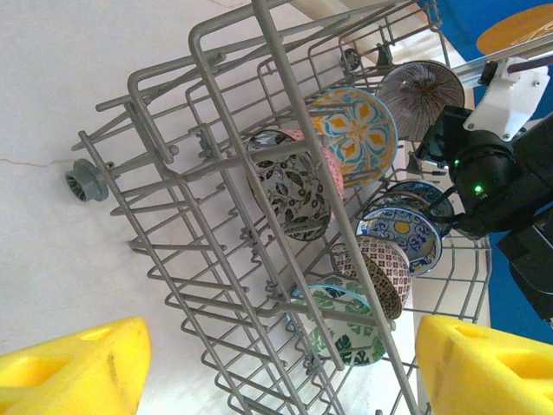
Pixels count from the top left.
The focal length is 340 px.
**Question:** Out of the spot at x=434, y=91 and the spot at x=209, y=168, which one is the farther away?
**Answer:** The spot at x=434, y=91.

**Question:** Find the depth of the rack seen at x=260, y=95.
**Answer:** 41.9 cm.

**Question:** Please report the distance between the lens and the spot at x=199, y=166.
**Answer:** 34.5 cm.

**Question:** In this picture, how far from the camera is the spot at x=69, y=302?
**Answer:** 27.2 cm.

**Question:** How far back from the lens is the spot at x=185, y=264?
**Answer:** 34.4 cm.

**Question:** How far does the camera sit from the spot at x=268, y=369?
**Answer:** 39.0 cm.

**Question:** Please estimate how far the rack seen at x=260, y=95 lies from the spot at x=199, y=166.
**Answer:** 13.4 cm.

